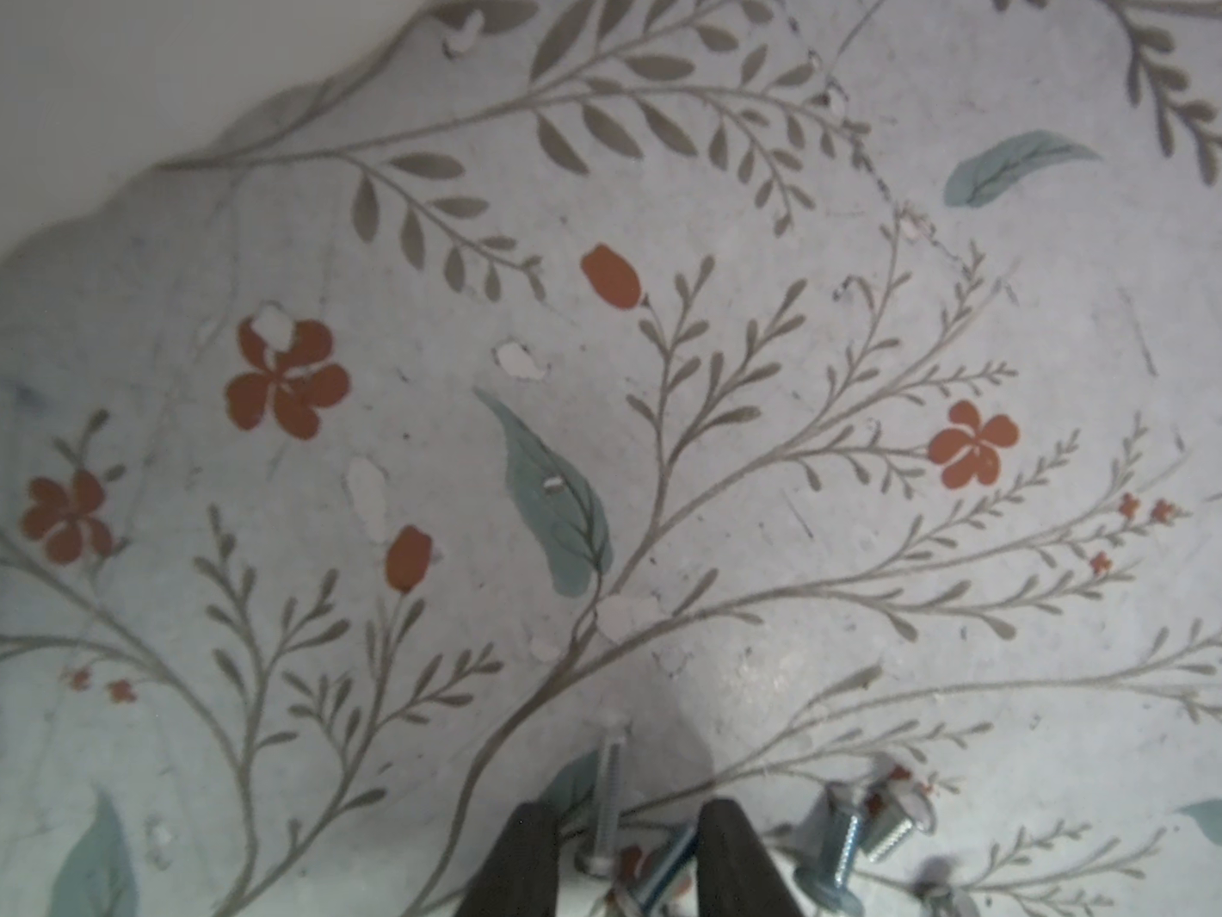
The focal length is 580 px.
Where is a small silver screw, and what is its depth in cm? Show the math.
Position in the image: (905, 814)
Opposite edges: (863, 834), (927, 798)
Apparent size = sqrt((927 - 863)^2 + (834 - 798)^2) = 73 px
Real size ≈ 1.3 cm
Depth = focal length * real size / apparent size = 580 * 1.3 / 73 = 10.3 cm
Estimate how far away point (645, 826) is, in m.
0.097
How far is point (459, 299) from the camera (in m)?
0.082
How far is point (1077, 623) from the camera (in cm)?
10.0
